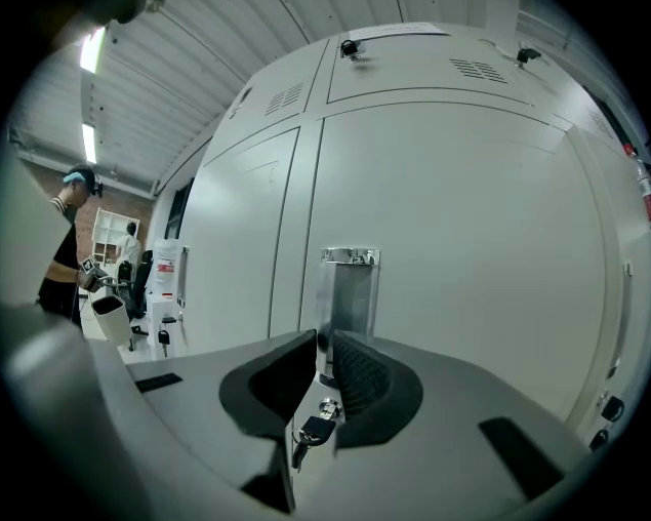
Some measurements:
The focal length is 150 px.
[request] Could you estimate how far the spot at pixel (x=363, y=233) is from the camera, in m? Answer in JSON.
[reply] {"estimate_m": 0.104}
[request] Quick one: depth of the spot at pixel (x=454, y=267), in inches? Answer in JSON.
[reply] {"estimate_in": 3.1}
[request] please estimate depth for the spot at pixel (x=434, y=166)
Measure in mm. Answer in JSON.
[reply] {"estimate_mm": 87}
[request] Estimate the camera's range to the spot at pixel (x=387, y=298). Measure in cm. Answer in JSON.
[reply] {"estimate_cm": 9.3}
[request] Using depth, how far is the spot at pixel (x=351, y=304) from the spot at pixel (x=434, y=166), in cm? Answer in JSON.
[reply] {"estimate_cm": 11.5}
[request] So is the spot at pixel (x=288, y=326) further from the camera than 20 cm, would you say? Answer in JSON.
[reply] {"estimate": false}
